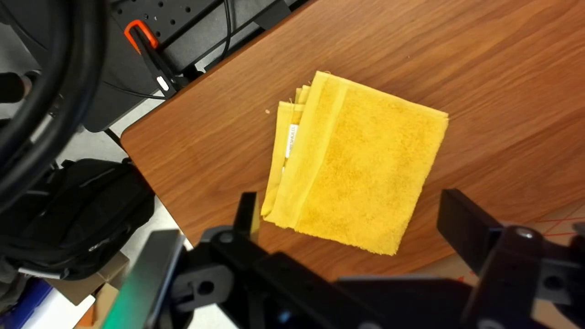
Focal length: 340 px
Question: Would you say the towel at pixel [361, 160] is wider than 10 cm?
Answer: Yes

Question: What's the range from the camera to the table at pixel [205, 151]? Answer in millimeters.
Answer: 432 mm

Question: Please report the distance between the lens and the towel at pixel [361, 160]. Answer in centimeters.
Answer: 39.5 cm

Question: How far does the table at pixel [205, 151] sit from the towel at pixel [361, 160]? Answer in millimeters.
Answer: 196 mm

